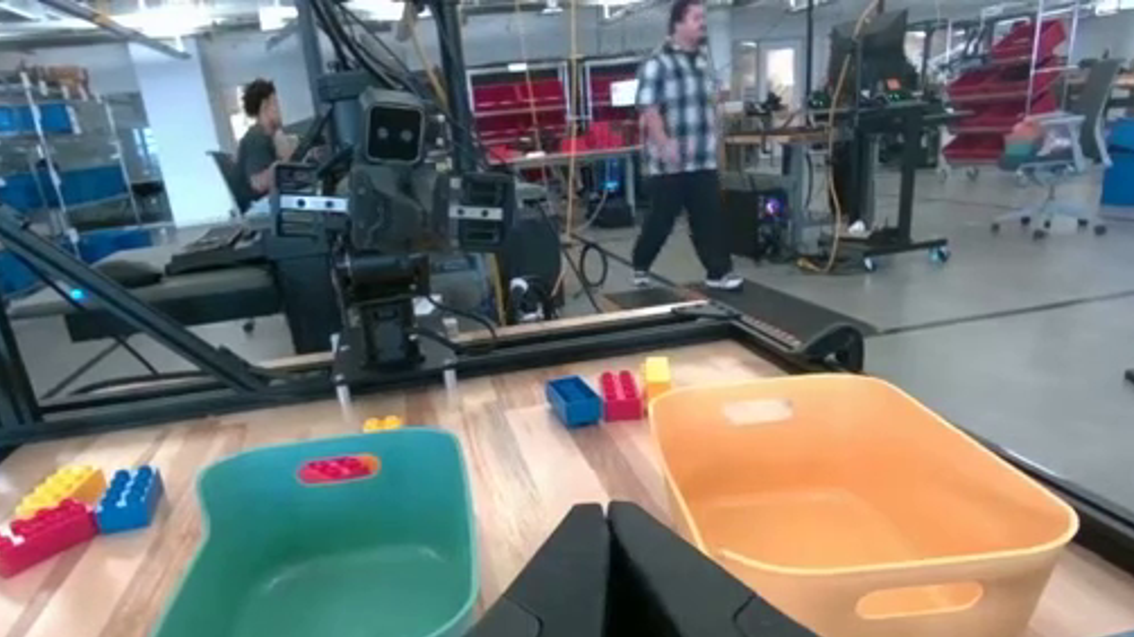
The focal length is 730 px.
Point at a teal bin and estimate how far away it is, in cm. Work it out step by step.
Position in the image: (324, 599)
Edge pixels: (195, 557), (475, 557)
Size in the image = 475 − 195 = 280 px
Physical size ≈ 14.7 cm
Distance = focal length × physical size ÷ size in the image = 730 × 14.7 ÷ 280 = 38.3 cm
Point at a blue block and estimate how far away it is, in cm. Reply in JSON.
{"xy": [132, 495], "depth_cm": 52.0}
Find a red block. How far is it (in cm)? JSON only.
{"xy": [41, 534], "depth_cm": 48.1}
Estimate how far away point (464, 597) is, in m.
0.39
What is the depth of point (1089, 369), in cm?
275.4
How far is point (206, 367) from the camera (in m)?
0.70
